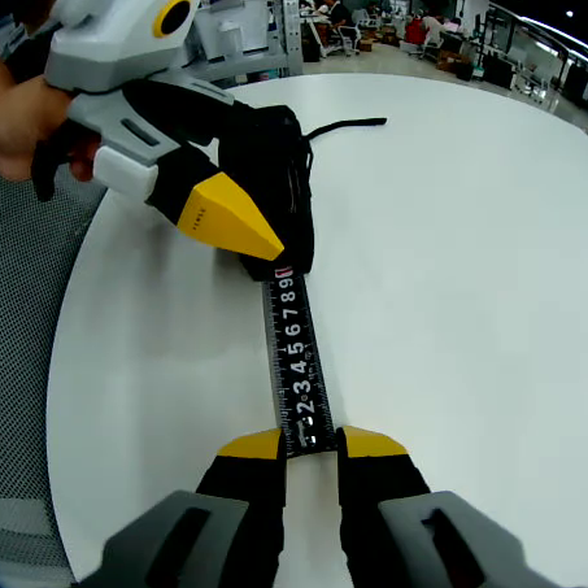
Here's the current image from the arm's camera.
4 cm of clearance, enough for the tape measure? (yes/no)
yes

Compute the depth of the tape measure in camera coordinates. Roughly is fine.
The camera sees the tape measure at a depth of 12 cm.

